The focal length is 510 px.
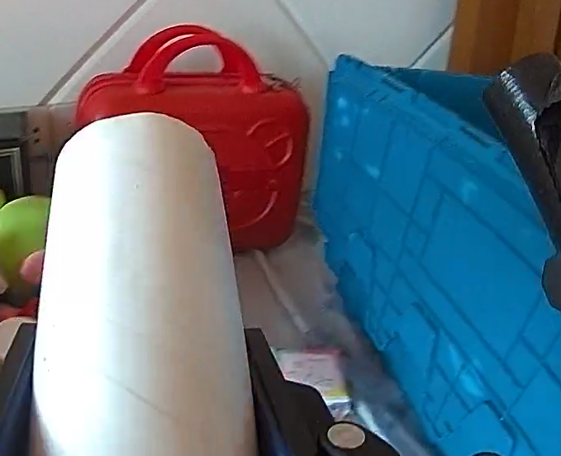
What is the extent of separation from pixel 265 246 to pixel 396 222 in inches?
11.40

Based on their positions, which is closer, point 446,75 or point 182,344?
point 182,344

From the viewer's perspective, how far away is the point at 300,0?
740mm

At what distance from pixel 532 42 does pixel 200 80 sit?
634mm

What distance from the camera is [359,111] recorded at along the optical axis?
1.622 feet

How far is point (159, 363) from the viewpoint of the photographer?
0.09 metres

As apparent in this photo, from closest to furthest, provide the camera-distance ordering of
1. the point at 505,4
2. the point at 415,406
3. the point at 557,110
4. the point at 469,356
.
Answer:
the point at 557,110 < the point at 469,356 < the point at 415,406 < the point at 505,4

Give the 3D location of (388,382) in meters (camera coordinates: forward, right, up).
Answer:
(0.554, 0.130, -0.171)

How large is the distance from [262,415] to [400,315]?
0.38 m

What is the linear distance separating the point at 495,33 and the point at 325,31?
0.32 m

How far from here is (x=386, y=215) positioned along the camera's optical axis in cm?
47.0

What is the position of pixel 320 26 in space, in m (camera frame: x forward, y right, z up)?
(0.780, 0.077, 0.320)

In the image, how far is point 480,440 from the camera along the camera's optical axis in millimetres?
354

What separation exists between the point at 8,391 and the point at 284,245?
2.217 feet

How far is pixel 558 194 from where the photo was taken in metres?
0.14

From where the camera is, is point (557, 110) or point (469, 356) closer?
point (557, 110)

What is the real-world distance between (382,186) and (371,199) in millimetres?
23

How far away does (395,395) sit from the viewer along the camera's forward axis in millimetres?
540

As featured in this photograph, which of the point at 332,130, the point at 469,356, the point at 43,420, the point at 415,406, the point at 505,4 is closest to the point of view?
the point at 43,420

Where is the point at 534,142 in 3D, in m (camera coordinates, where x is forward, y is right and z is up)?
(0.138, 0.078, 0.024)

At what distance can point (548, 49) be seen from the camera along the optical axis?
33.00 inches

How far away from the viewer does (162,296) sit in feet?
0.31

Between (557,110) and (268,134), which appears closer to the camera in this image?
(557,110)
